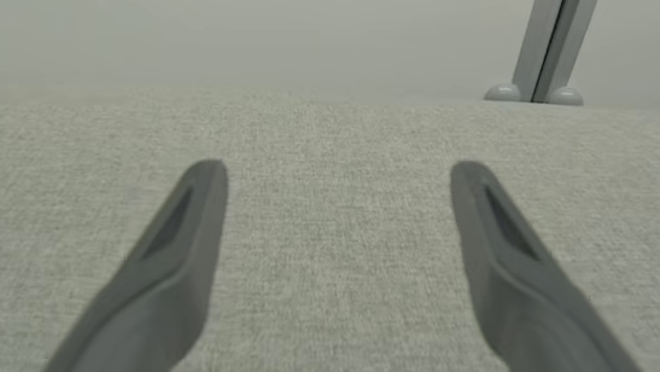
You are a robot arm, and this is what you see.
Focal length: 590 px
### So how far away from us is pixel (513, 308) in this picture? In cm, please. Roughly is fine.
8 centimetres

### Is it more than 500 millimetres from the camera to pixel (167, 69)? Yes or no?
Yes

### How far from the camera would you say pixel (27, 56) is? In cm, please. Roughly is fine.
61 centimetres

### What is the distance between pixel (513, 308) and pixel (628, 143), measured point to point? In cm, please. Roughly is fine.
24 centimetres

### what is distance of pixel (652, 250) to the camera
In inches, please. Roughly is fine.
8 inches

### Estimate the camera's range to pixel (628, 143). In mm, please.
286 millimetres

